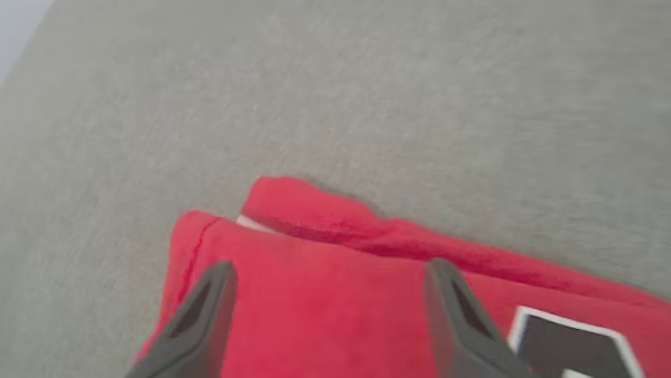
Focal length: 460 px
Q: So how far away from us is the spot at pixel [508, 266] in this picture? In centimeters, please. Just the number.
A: 19.7
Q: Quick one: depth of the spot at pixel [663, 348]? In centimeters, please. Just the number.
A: 15.5
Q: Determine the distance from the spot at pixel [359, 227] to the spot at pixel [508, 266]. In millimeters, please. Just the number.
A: 69
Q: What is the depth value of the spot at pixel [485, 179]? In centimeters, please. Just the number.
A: 22.4
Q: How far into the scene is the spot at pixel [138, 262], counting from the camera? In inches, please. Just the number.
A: 11.5
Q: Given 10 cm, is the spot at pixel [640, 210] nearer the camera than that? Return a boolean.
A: False
